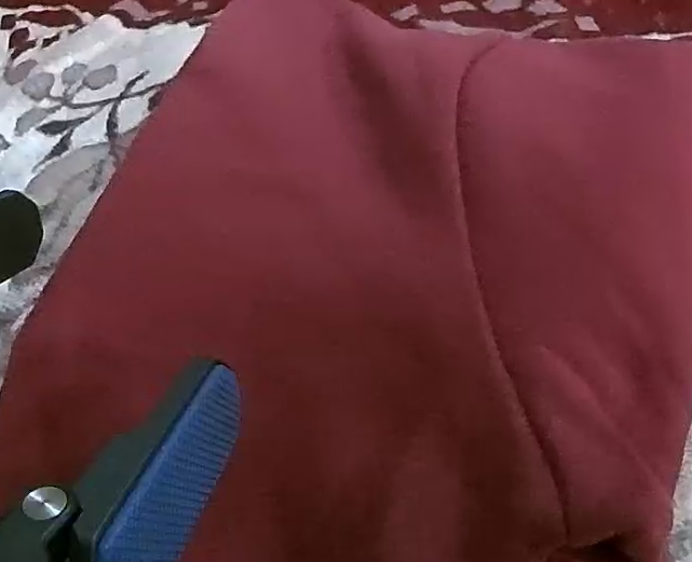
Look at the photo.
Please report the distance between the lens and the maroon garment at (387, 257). 16.8 cm.
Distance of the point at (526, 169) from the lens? 16.3 cm.
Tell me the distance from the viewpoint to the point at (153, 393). 16.6 cm.
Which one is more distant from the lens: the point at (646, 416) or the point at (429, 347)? The point at (429, 347).
